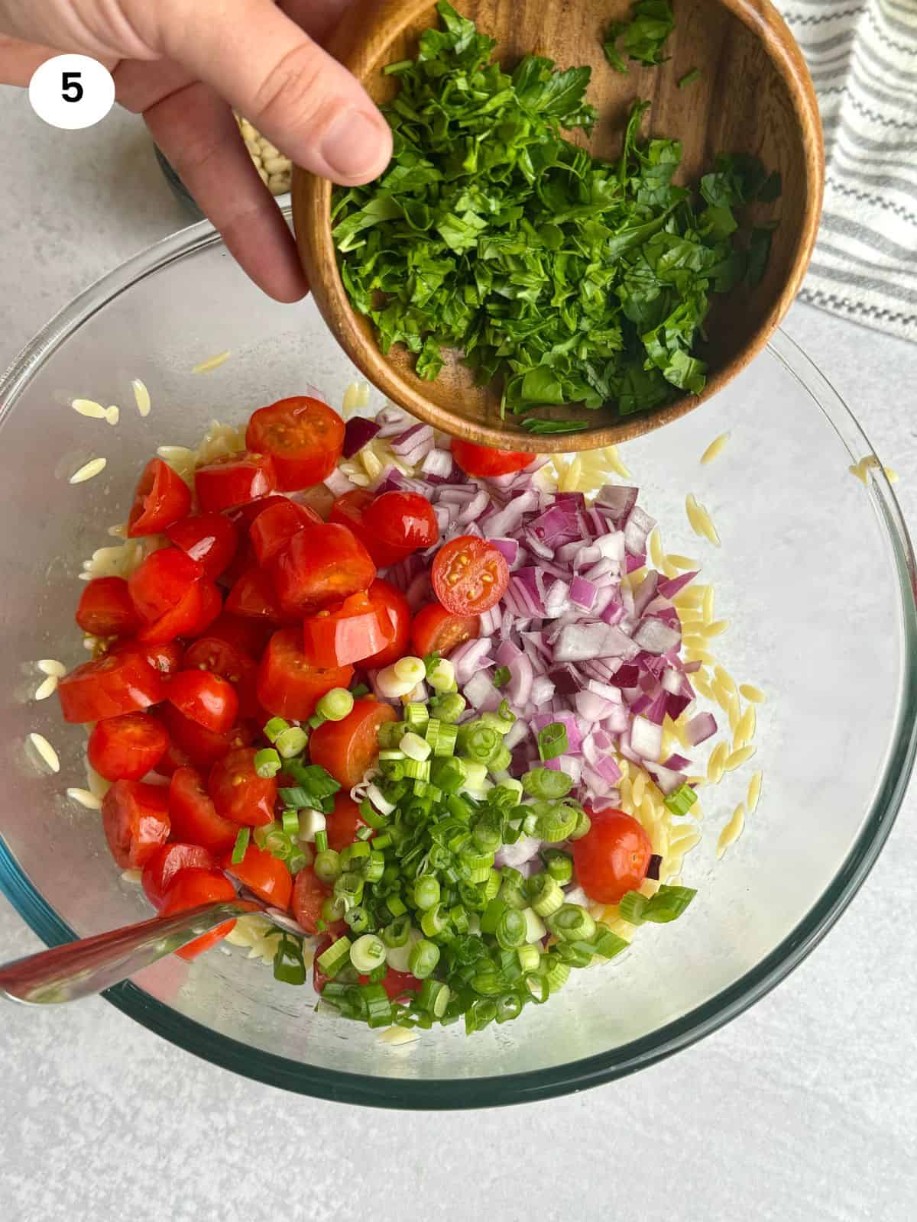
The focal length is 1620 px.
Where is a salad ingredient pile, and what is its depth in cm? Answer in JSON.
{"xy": [390, 714], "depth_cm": 46.1}
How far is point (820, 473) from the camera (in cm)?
49.9
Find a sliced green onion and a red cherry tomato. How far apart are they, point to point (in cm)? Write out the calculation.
Sliced green onion: at (656, 904), depth ~ 45.2 cm
Red cherry tomato: at (109, 688), depth ~ 44.7 cm
Gap across the image ~ 16.3 cm
Depth gap = 45.2 - 44.7 = 0.5 cm
Total distance = sqrt(gap across the image**2 + depth gap**2) = sqrt(16.3**2 + 0.5**2) = 16.3 cm
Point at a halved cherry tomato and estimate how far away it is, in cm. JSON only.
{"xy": [321, 568], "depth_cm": 43.8}
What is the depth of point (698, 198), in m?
0.410
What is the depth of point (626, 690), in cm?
48.0
